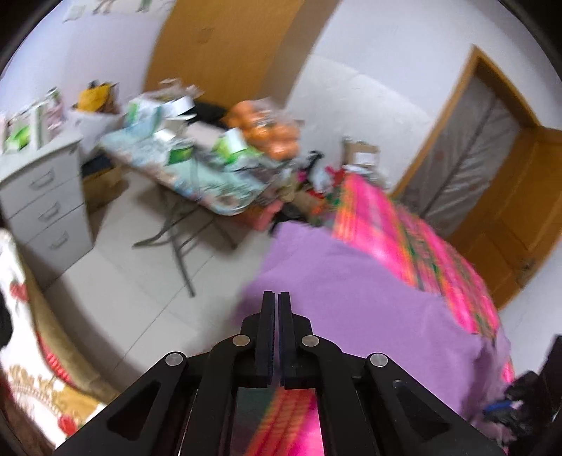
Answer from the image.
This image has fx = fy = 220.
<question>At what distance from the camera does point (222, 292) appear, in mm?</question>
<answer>I'd say 987 mm.</answer>
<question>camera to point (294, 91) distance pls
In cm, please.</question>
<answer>Roughly 127.1 cm from the viewpoint.</answer>
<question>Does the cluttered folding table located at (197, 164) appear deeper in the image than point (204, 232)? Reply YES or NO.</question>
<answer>NO.</answer>
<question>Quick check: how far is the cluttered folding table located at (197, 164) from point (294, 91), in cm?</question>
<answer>That's roughly 114.5 cm.</answer>
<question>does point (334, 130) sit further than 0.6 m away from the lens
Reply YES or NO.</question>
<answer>YES.</answer>
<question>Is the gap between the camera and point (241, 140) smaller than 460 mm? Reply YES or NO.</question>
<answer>NO.</answer>
